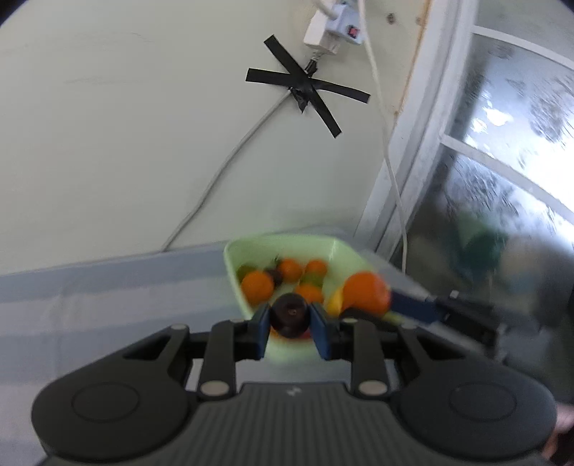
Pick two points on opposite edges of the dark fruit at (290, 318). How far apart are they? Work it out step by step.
Real span ≈ 2.5 cm
Edge pixels: (290, 293), (290, 338)
Span in the image = 338 - 293 = 45 px
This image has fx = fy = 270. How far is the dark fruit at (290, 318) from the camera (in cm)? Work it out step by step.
Depth = focal length * real span / span in the image = 270 * 2.5 / 45 = 15.0 cm
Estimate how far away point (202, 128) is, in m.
0.294
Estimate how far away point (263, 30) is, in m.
0.251
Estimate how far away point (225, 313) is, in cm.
27.7
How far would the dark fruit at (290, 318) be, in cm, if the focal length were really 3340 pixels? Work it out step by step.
Depth = focal length * real span / span in the image = 3340 * 2.5 / 45 = 185.6 cm
